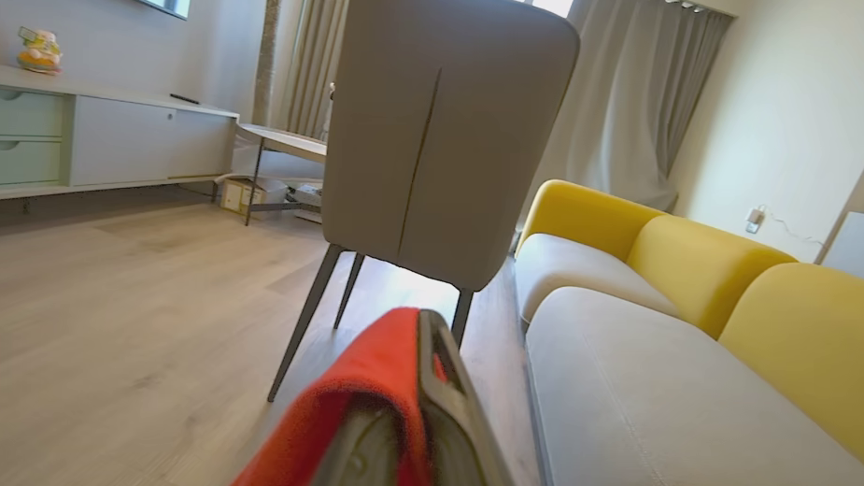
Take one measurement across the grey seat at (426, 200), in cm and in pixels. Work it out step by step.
Real size ≈ 36.8 cm
Edge pixels: (325, 180), (515, 219)
Size in pixels = √((515 − 325)² + (219 − 180)²) = 194 px
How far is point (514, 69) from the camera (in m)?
0.733
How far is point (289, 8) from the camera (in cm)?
303.8
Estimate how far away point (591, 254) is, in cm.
217.1
